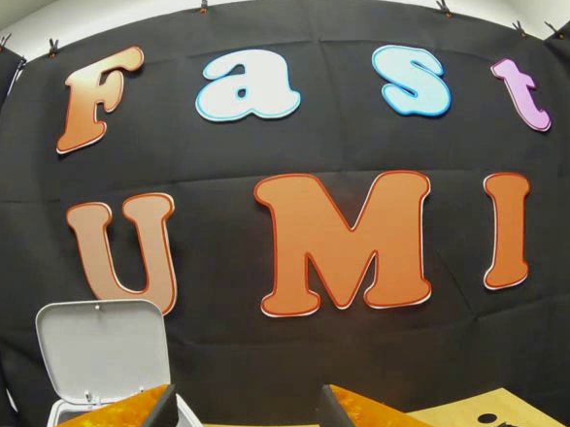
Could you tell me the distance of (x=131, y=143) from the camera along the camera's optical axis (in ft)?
2.424

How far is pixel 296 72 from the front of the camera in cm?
73.7

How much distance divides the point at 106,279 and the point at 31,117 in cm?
71.3

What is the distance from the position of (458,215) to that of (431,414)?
622mm

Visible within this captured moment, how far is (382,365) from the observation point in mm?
657

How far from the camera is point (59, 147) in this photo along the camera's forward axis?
2.469ft

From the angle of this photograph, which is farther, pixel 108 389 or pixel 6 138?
pixel 6 138

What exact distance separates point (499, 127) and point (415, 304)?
1.931ft

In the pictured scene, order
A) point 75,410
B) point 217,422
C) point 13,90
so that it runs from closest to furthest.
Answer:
point 75,410 < point 217,422 < point 13,90

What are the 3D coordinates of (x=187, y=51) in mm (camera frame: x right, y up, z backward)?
(-265, 552, -773)

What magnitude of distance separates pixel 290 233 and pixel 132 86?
2.168ft

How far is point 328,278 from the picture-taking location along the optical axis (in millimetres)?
662

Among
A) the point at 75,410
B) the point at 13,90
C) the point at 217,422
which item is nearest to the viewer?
the point at 75,410

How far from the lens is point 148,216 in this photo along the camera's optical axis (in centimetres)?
65.5

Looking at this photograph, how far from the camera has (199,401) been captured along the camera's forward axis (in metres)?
0.658

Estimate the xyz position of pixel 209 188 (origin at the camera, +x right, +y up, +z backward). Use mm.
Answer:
(-174, 67, -702)

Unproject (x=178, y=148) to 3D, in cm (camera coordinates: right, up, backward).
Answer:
(-26.2, 18.8, -72.9)

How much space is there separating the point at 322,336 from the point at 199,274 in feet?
1.096

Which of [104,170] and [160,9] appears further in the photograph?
[160,9]

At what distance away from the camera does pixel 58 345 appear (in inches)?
14.09

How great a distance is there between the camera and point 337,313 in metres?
0.669

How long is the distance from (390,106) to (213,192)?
0.497 m
